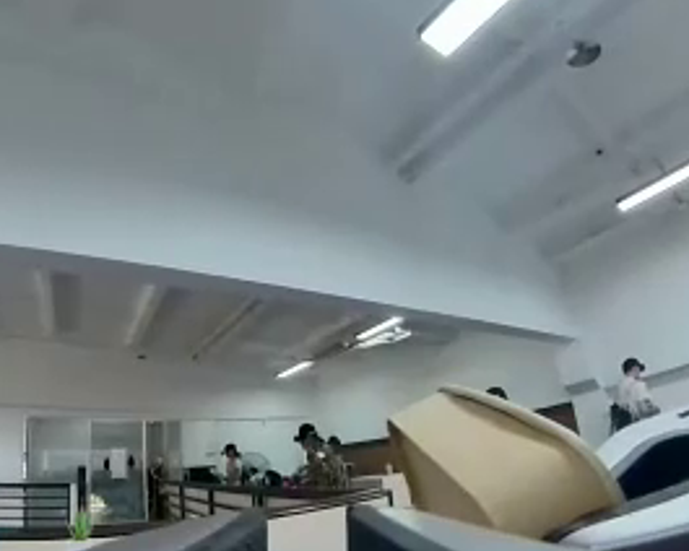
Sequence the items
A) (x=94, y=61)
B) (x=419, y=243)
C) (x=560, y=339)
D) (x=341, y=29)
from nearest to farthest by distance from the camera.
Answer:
(x=94, y=61)
(x=341, y=29)
(x=419, y=243)
(x=560, y=339)

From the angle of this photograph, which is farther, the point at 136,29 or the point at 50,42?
the point at 136,29

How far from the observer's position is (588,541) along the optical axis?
0.10m

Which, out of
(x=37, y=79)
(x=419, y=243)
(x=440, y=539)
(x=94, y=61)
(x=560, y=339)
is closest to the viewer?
(x=440, y=539)

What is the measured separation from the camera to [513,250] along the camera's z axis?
4.12 metres

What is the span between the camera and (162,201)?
1.88 meters

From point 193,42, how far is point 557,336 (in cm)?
440.3

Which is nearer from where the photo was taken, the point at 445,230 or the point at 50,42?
the point at 50,42

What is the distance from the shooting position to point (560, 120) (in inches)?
121.36

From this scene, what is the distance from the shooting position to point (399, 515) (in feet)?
0.29

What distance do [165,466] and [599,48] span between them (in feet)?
21.00

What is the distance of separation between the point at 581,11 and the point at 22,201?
3.30 m

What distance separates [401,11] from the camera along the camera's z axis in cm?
223.3

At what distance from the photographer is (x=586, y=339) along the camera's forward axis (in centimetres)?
432.2

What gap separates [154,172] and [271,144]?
872 mm

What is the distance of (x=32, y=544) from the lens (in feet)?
2.85

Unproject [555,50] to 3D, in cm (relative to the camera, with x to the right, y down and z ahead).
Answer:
(140.0, -150.1, 232.1)

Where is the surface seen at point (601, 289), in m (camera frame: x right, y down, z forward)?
(3.085, 0.113, 4.326)

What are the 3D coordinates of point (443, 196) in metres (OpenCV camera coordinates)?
(0.914, -0.739, 3.612)

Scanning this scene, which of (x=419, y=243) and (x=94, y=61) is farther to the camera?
(x=419, y=243)

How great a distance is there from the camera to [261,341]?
5514 millimetres

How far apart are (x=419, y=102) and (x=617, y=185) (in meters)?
2.52

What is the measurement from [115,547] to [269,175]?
2499 millimetres
